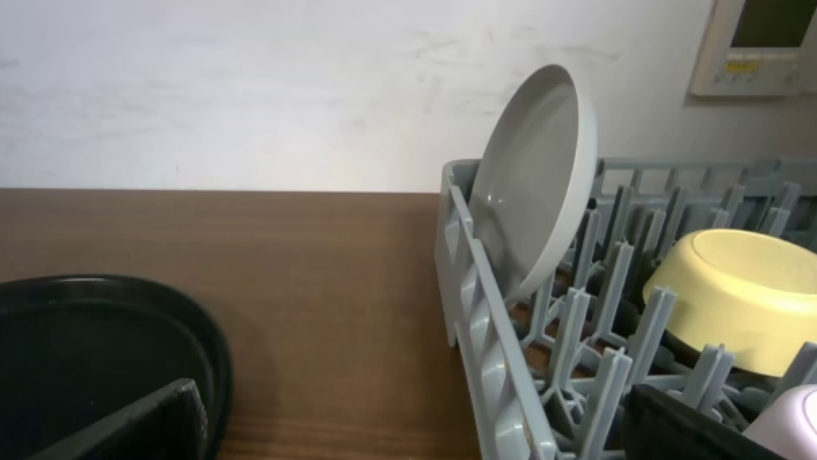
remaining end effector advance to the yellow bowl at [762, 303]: 14.6 cm.
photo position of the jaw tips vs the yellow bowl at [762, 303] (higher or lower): Lower.
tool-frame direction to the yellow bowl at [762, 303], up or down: Down.
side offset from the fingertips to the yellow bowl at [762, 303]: 20.4 cm to the right.
